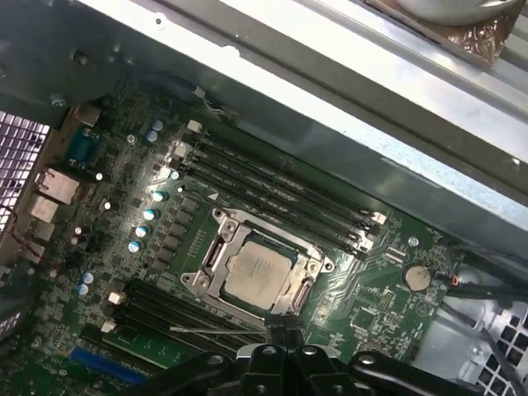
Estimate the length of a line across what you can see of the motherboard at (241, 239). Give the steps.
Real span ≈ 32.0 cm
Endpoints: (26, 239), (448, 239)
Span in pixels = 448 - 26 = 422 px
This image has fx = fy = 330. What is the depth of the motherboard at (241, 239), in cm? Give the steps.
Distance = focal length · real span / span in pixels = 330 · 32.0 / 422 = 25.0 cm
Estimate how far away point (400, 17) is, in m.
0.272
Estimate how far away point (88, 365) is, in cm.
24.2
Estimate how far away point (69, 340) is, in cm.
25.2
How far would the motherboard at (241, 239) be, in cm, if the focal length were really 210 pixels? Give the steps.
Distance = focal length · real span / span in pixels = 210 · 32.0 / 422 = 15.9 cm
